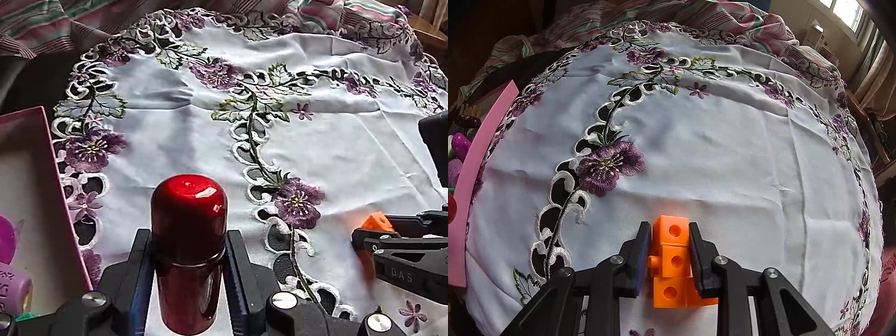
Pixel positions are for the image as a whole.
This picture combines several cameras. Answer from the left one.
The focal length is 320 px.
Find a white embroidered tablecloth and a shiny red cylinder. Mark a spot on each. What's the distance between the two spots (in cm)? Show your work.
White embroidered tablecloth: pixel (334, 124), depth ≈ 35.7 cm
Shiny red cylinder: pixel (188, 254), depth ≈ 9.9 cm
Offset in the image plane ≈ 19.2 cm
Depth offset = 35.7 - 9.9 = 25.8 cm
Straight-line distance = sqrt(offset in the image plane^2 + depth offset^2) = sqrt(19.2^2 + 25.8^2) = 32.2 cm
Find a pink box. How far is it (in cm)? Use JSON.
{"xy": [25, 181], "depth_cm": 23.8}
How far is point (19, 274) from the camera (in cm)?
15.9
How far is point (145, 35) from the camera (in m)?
0.44
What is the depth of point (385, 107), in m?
0.41
